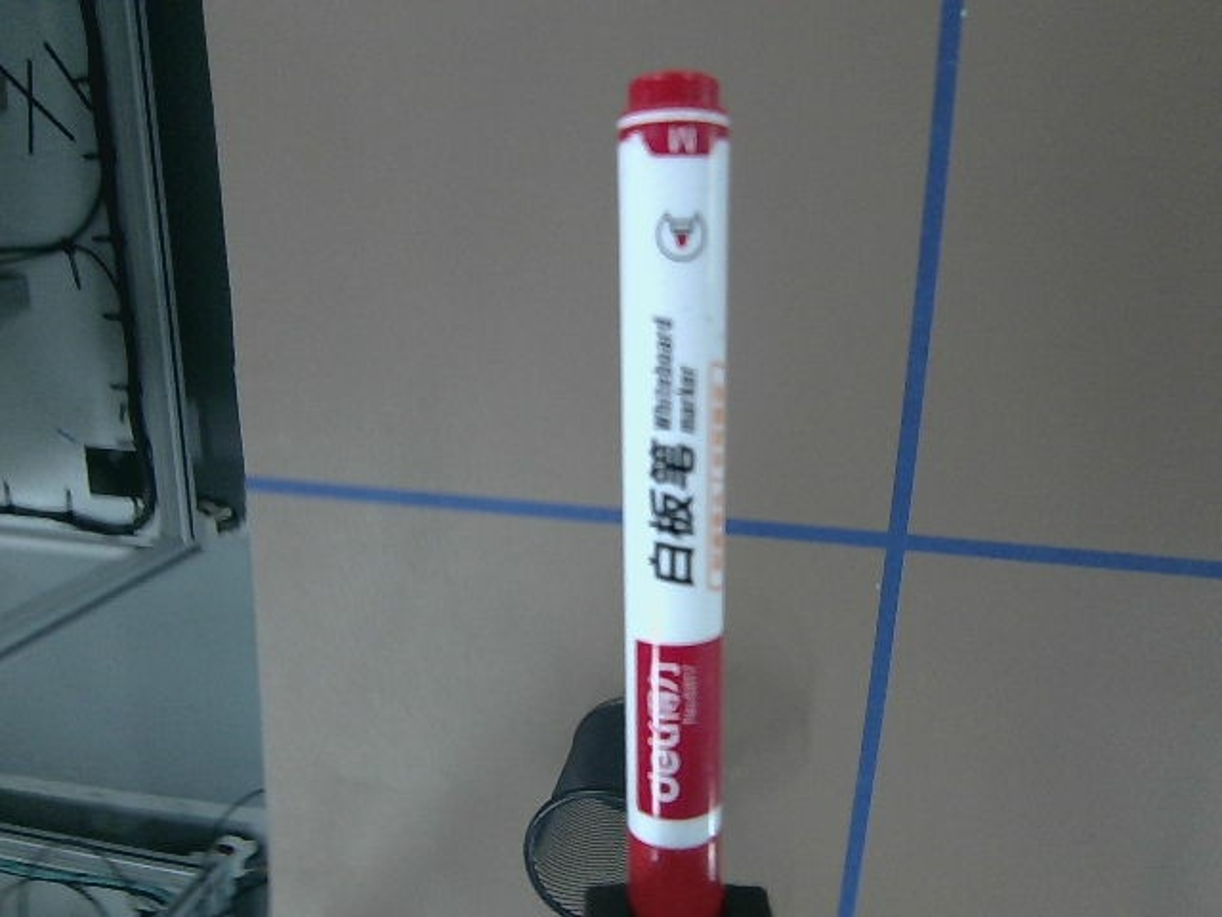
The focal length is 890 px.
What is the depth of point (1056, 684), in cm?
51.1
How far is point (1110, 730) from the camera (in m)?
0.51
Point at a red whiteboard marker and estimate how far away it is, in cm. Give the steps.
Pixel: (673, 125)
Endpoints: (623, 493), (722, 493)
Size in pixels = 722 - 623 = 99 px
Actual size ~ 1.4 cm
Depth = focal length * actual size / size in pixels = 890 * 1.4 / 99 = 12.6 cm
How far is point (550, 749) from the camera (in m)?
0.59
